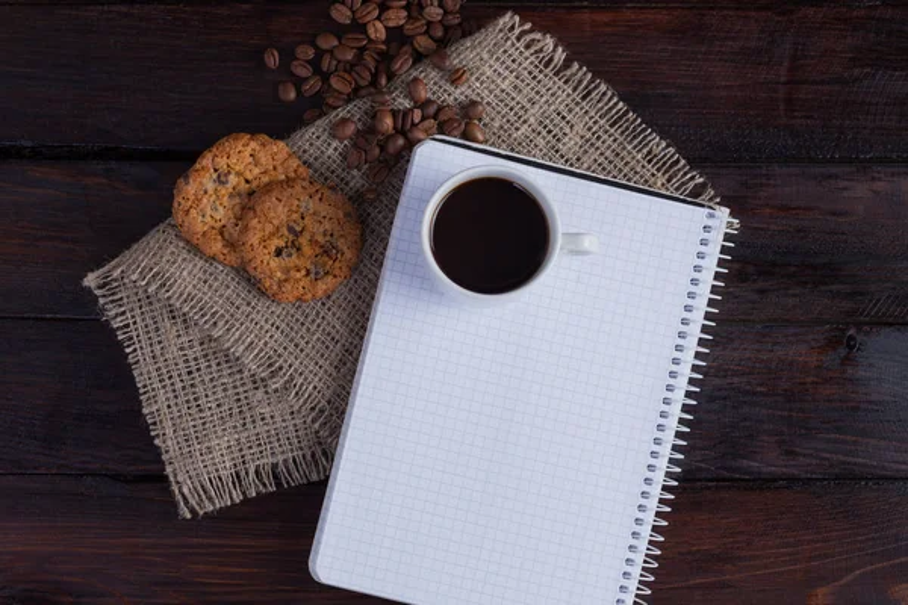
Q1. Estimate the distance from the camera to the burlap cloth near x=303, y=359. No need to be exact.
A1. about 27 inches

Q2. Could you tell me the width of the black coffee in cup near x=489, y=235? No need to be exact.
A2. about 2 inches

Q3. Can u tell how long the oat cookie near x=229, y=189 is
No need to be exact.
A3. about 3 inches

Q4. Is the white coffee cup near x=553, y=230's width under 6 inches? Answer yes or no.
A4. yes

